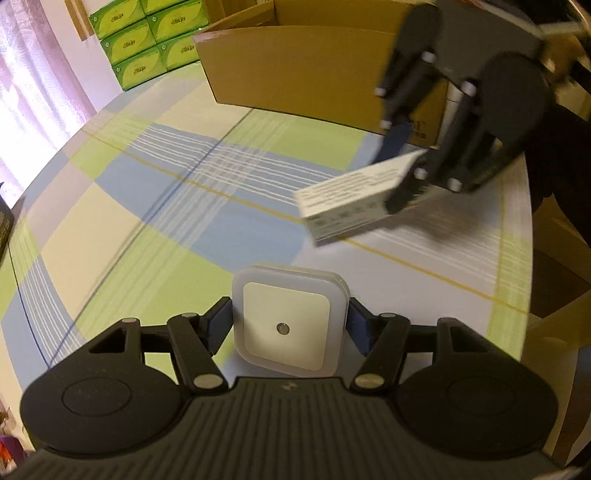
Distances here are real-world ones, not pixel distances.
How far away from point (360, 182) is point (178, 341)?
0.548 ft

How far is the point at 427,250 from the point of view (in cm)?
21.5

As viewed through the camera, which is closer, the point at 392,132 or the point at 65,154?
the point at 392,132

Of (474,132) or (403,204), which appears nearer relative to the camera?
(474,132)

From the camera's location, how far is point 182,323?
3.65 inches

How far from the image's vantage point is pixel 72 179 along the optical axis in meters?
0.369

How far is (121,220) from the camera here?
0.291 m

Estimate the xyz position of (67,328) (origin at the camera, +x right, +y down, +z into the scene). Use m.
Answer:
(-0.247, 0.104, 0.218)

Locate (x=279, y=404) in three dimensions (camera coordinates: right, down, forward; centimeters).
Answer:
(-0.2, 3.8, 5.3)

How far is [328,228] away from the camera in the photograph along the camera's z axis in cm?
21.7

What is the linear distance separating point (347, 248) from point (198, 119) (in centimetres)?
30.9

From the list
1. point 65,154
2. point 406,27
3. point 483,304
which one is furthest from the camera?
point 65,154

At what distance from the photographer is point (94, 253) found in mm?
269

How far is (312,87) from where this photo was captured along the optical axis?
293 mm

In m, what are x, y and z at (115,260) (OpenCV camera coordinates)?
(-0.192, 0.028, 0.259)

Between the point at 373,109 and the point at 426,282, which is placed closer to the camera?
the point at 426,282

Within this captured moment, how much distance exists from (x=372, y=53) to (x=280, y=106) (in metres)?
0.159

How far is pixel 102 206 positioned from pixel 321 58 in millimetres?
333

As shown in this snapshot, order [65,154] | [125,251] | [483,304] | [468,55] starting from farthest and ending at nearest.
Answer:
[65,154], [125,251], [483,304], [468,55]

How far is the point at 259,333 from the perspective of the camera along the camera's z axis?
14.6 centimetres

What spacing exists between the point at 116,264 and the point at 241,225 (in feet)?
0.489

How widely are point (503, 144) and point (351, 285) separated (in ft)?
0.492

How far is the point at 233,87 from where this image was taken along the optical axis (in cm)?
35.5
